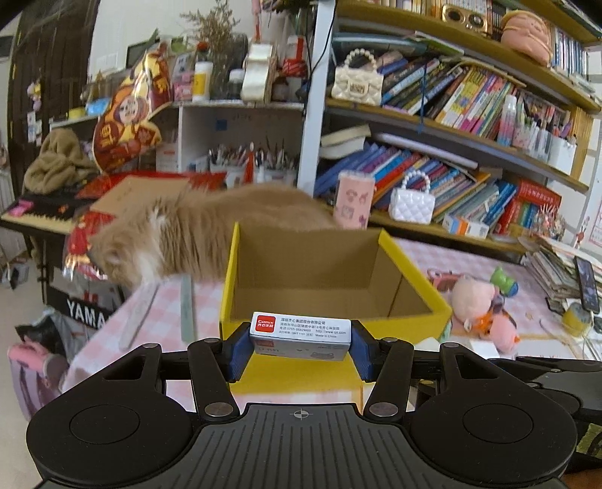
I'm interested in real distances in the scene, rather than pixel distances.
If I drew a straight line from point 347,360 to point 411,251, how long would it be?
47.4 cm
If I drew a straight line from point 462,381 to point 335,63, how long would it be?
76.4 cm
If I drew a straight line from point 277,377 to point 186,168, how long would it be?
78.0 cm
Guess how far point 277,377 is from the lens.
27.9 cm
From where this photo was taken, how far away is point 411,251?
67.4 cm
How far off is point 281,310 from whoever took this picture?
43.1 cm
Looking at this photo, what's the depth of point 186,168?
83.1 cm
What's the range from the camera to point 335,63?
60.0 cm
